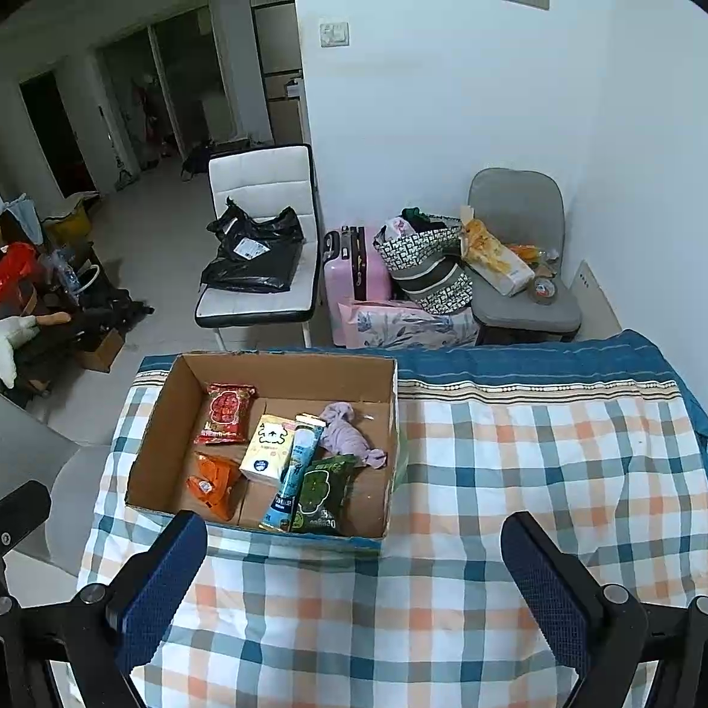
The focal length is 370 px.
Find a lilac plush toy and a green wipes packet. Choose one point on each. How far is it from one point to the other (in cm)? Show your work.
Lilac plush toy: at (340, 439), depth ≈ 50.8 cm
Green wipes packet: at (326, 483), depth ≈ 45.8 cm
Offset across the image ≈ 5.4 cm
Depth offset = 50.8 − 45.8 = 5.0 cm
Distance = √(offset across the image² + depth offset²) = √(5.4² + 5.0²) = 7.4 cm
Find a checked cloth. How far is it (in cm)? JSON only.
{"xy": [407, 663], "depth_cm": 38.1}
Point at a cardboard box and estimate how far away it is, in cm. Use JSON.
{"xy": [293, 385], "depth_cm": 57.1}
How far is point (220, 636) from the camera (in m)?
0.396
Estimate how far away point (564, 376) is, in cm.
58.6
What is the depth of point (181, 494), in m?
0.512
